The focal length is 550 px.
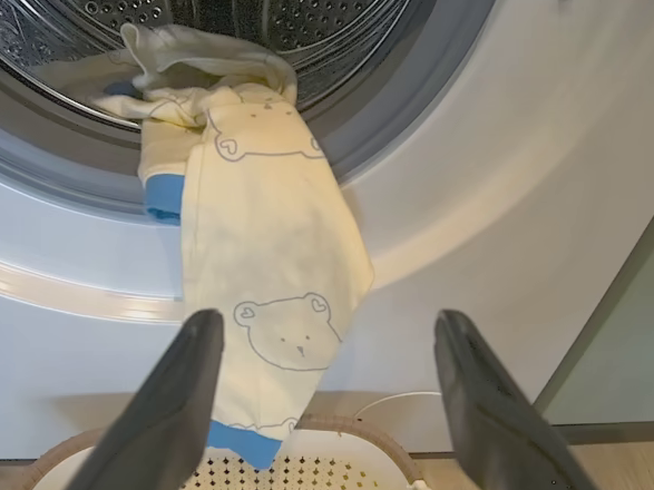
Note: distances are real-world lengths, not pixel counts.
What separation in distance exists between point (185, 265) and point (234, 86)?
117 mm

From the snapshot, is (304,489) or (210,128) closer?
(210,128)

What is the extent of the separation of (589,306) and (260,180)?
0.260 meters

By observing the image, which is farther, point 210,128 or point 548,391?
point 548,391

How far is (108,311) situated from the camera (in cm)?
36.9

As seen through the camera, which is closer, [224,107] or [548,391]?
[224,107]

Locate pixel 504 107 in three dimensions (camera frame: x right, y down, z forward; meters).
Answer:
(0.096, -0.075, 0.294)

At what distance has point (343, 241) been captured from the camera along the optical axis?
0.968 feet

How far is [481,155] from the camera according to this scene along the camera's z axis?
1.024ft

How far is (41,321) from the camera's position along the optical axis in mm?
368

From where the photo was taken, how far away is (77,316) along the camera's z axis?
0.366 metres

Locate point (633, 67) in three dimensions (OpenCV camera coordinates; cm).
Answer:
(15.1, -8.8, 26.4)

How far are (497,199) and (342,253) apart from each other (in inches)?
3.96

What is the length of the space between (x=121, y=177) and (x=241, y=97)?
8.5 centimetres

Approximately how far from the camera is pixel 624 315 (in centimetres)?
40.1

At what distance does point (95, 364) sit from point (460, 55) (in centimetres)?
33.1

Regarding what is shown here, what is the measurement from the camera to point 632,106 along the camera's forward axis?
27.9cm

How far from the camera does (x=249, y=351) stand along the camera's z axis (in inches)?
13.88

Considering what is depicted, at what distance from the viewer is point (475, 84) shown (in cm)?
28.6

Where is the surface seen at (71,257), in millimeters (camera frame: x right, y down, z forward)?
(-165, 9, 351)

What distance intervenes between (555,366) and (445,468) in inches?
7.51
